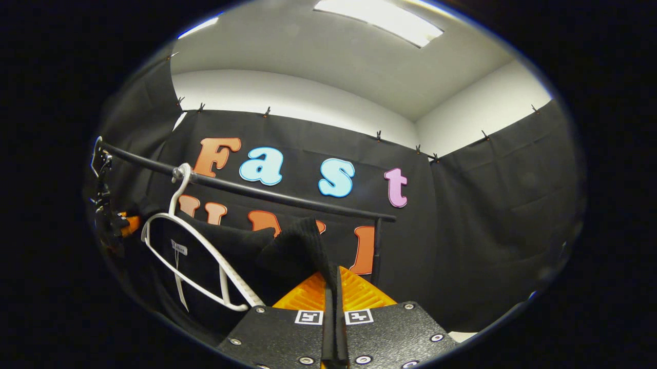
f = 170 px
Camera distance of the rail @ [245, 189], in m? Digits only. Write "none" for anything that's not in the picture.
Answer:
0.23
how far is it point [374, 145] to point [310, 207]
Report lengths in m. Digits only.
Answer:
0.95
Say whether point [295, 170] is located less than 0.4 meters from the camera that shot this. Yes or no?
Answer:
no
